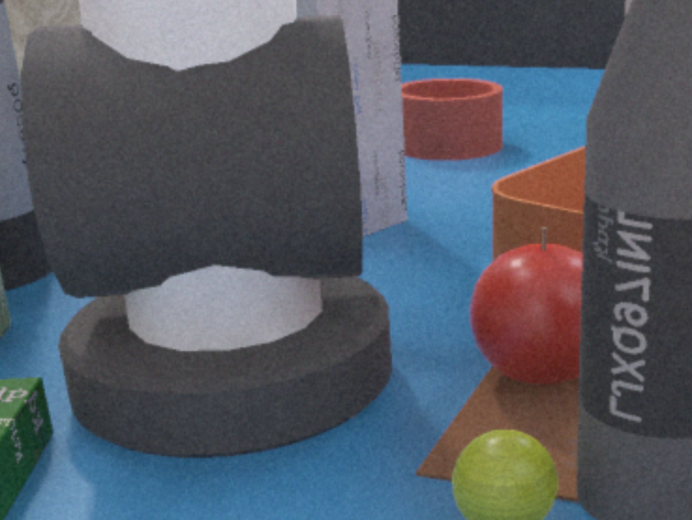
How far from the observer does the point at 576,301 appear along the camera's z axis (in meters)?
0.421

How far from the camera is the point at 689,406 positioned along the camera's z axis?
0.319 meters

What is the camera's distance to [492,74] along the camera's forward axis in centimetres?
117.8

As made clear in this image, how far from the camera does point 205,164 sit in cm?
39.4

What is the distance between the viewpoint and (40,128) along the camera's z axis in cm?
39.0

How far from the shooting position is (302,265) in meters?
0.424

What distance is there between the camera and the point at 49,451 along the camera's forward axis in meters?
0.434

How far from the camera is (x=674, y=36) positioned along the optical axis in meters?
0.292

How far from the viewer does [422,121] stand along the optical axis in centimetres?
82.7
